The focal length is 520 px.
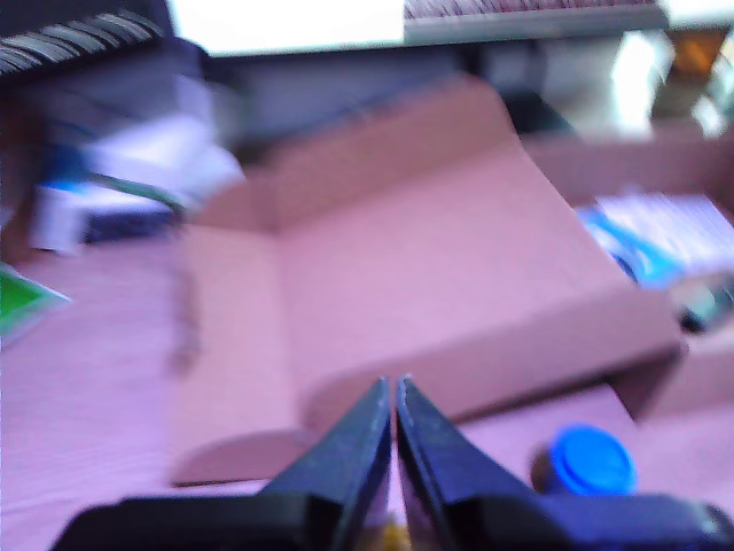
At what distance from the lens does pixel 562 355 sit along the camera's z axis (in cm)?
24.1

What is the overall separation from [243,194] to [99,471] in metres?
0.19

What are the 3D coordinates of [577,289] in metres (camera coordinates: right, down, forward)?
(0.109, 0.002, 0.287)

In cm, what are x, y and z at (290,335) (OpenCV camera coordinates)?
(-5.6, 3.1, 32.4)

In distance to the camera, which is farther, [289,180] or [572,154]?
[572,154]

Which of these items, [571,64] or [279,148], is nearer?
[279,148]

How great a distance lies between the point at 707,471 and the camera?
0.28 metres

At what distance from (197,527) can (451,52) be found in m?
0.42

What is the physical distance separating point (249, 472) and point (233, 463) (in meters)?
0.01

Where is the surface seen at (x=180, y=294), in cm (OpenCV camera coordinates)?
(-12.9, 0.5, 33.8)

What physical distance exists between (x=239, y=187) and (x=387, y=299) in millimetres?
132

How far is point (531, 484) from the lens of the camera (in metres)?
0.27

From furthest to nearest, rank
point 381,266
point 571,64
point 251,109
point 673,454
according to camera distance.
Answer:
point 571,64
point 251,109
point 381,266
point 673,454

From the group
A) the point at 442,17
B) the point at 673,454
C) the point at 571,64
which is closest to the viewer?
the point at 673,454

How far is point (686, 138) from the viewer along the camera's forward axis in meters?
0.42

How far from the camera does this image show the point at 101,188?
362 millimetres

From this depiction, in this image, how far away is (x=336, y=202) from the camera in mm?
383

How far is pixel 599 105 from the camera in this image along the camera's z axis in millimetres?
604

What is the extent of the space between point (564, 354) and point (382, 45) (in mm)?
267

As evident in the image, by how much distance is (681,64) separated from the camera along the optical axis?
544 millimetres

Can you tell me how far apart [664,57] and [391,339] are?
0.47m

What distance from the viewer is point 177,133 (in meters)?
0.37
